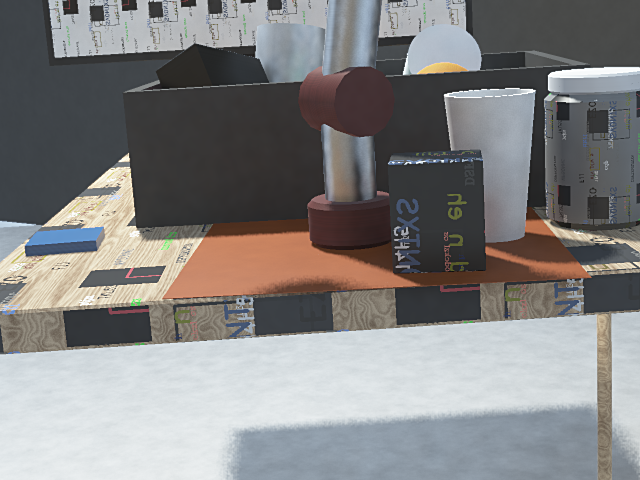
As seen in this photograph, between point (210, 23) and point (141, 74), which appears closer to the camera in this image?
point (210, 23)

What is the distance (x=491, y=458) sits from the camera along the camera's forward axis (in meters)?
2.354

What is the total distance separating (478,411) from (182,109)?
1.873 meters

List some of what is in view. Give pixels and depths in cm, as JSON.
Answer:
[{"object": "cup", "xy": [499, 149], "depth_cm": 76.9}, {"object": "jar", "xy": [593, 148], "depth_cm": 79.3}]

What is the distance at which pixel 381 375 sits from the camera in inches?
115.37

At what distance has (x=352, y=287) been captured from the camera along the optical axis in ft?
2.257

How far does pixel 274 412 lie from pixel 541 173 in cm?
189.2

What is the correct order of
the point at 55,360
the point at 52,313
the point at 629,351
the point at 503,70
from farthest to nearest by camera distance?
1. the point at 55,360
2. the point at 629,351
3. the point at 503,70
4. the point at 52,313

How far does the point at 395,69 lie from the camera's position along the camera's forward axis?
1.180 meters

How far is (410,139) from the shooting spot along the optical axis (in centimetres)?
90.9

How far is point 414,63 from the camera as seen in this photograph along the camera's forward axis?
41.00 inches

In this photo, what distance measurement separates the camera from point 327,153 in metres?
0.799

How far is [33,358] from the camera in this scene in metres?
3.279

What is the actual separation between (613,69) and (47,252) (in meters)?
0.473

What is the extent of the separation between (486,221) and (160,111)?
0.307 m

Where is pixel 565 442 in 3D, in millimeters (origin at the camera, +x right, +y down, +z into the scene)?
(563, 464, 2414)

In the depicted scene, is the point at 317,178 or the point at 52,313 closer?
the point at 52,313

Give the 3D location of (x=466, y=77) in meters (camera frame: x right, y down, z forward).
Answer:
(0.125, -0.138, 0.895)
